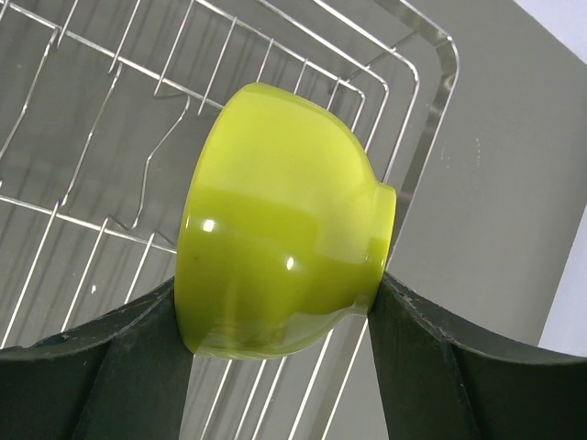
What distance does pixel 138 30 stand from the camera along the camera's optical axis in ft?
0.827

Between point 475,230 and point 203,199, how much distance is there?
379mm

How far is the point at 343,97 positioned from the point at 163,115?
154mm

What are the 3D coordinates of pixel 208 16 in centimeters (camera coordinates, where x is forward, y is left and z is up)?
(26.8, 6.4, 15.6)

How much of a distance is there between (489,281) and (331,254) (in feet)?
1.256

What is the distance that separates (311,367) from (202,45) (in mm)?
293

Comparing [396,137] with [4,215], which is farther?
[396,137]

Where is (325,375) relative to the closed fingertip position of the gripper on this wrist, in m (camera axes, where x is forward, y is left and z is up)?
(0.199, -0.034, -0.128)

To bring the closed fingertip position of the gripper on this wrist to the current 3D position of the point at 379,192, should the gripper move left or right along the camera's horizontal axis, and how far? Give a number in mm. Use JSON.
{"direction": "right", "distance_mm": 33}

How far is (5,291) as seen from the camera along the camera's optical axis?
0.241 metres

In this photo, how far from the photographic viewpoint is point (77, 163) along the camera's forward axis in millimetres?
248

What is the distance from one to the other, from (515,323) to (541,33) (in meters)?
0.341

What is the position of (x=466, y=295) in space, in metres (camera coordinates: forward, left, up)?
(0.406, -0.196, -0.082)

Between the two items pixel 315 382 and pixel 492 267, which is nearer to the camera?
pixel 315 382

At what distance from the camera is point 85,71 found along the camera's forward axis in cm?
24.3

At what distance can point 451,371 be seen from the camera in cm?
6.7

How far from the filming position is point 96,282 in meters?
0.261

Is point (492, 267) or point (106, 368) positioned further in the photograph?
point (492, 267)

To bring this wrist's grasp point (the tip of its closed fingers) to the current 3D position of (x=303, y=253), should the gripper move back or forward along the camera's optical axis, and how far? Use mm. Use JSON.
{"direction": "back", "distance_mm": 46}

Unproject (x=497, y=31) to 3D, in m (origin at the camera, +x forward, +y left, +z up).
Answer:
(0.377, -0.217, 0.203)

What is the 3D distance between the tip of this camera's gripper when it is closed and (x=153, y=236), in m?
0.157

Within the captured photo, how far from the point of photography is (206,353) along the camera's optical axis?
0.386 feet

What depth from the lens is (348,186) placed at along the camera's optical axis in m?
0.113

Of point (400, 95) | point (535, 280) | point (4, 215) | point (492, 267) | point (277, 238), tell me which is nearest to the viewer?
point (277, 238)

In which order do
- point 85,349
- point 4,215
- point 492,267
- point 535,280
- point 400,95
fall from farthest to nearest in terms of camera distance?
1. point 535,280
2. point 492,267
3. point 400,95
4. point 4,215
5. point 85,349

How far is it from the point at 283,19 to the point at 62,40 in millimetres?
161

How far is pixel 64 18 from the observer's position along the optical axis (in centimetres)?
23.5
